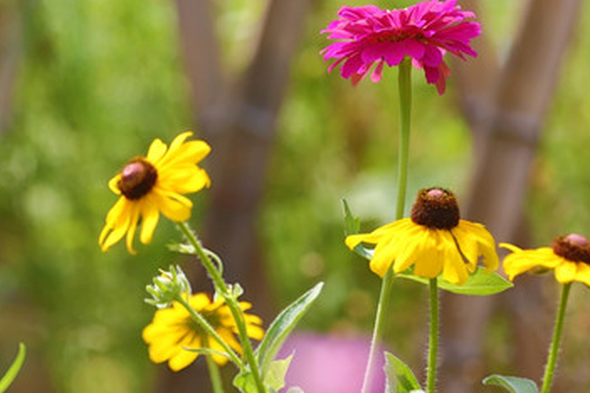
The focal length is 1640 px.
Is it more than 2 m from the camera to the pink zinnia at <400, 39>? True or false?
false
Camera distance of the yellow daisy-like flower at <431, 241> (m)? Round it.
Roughly 0.70 m.
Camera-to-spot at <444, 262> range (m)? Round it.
That's 0.70 m.
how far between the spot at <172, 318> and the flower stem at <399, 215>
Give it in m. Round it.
Close to 0.13 m.
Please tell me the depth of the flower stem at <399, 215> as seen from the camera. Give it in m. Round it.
Roughly 0.74 m from the viewpoint.
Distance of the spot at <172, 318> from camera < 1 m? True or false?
true
